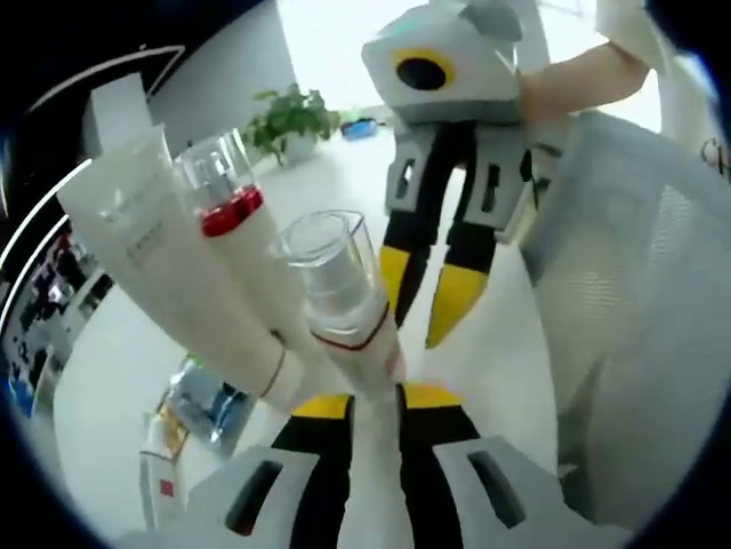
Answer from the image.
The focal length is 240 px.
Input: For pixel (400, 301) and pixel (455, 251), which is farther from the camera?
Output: Pixel (400, 301)
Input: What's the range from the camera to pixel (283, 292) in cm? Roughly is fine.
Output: 14cm
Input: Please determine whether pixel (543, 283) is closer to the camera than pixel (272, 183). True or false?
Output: True
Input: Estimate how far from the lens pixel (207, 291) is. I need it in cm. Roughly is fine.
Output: 10cm
